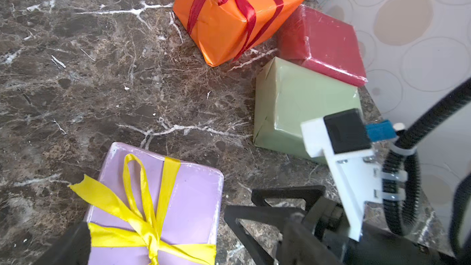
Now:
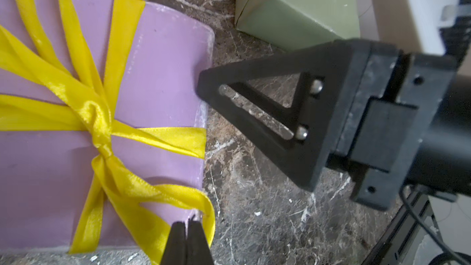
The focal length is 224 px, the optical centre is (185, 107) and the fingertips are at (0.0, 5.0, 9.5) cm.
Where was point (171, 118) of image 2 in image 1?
[193, 238]
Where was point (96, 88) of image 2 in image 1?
[152, 223]
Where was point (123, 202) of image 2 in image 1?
out of view
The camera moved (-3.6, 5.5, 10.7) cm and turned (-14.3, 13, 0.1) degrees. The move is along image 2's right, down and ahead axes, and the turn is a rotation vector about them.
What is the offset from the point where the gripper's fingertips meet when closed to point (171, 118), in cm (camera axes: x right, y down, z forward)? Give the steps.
In image 1: (193, 238)
Lens distortion: small, but non-square pixels can throw off triangulation
Depth by eye ≈ 12.8 cm
Right of the camera = (x − centre x) × depth / focal length = (171 − 185) × 12.8 / 224 = -0.8 cm
Down from the camera = (y − centre y) × depth / focal length = (118 − 107) × 12.8 / 224 = 0.6 cm
Offset = (right, down, depth) − fingertips = (-0.8, 0.6, 12.8) − (0.0, 5.0, 9.5) = (-0.8, -4.4, 3.3) cm
Between the fingers? no
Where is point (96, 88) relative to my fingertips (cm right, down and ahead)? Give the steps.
In image 1: (152, 223)
Lens distortion: small, but non-square pixels can throw off triangulation
Depth by eye ≈ 10.6 cm
Right of the camera = (x − centre x) × depth / focal length = (96 − 185) × 10.6 / 224 = -4.2 cm
Down from the camera = (y − centre y) × depth / focal length = (88 − 107) × 10.6 / 224 = -0.9 cm
Offset = (right, down, depth) − fingertips = (-4.2, -0.9, 10.6) − (0.0, 5.0, 9.5) = (-4.2, -5.9, 1.1) cm
Between the fingers? no
